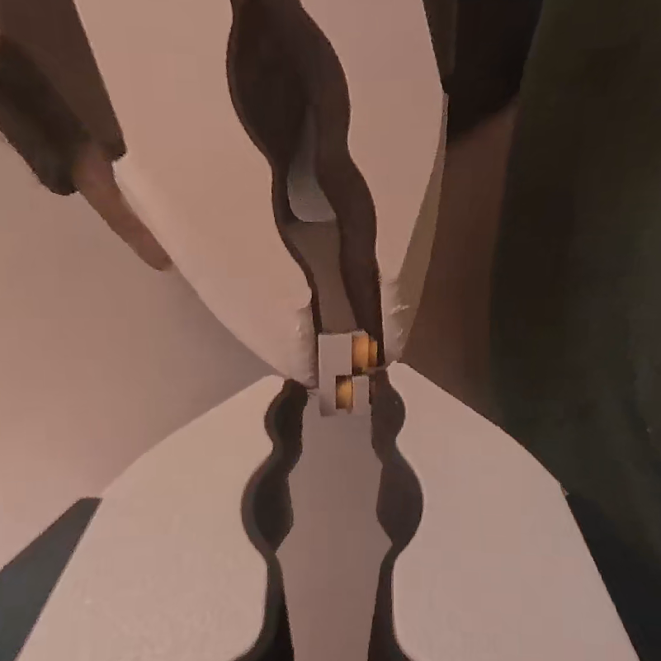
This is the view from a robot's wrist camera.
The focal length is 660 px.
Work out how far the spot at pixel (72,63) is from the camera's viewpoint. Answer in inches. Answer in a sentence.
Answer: The range from the camera to the spot at pixel (72,63) is 4.7 in.
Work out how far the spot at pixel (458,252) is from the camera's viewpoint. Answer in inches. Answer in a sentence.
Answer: The range from the camera to the spot at pixel (458,252) is 10.2 in.
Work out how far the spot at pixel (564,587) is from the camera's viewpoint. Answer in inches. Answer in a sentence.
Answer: The range from the camera to the spot at pixel (564,587) is 3.0 in.
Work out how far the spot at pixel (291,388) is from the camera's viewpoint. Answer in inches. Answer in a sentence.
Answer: The range from the camera to the spot at pixel (291,388) is 5.0 in.
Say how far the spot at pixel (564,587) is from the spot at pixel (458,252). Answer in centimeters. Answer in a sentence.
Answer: The direct distance between the spot at pixel (564,587) and the spot at pixel (458,252) works out to 19.3 cm.
